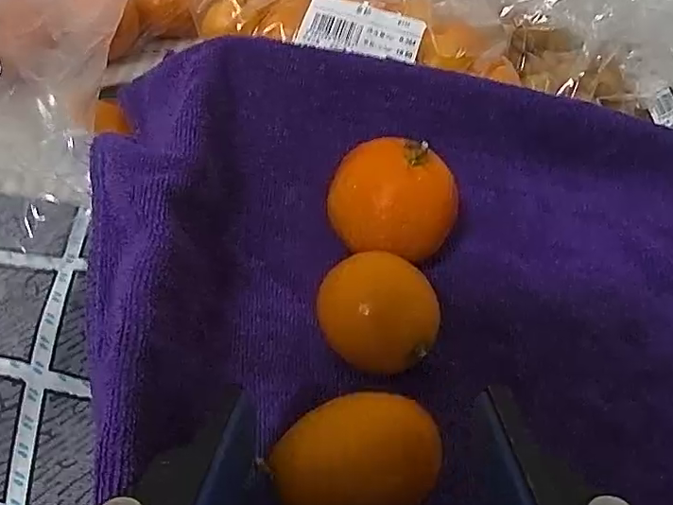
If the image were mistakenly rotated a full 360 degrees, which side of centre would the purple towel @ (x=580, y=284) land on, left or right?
right

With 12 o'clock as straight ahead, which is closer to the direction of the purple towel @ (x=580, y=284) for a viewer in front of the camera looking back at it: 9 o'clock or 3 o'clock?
9 o'clock

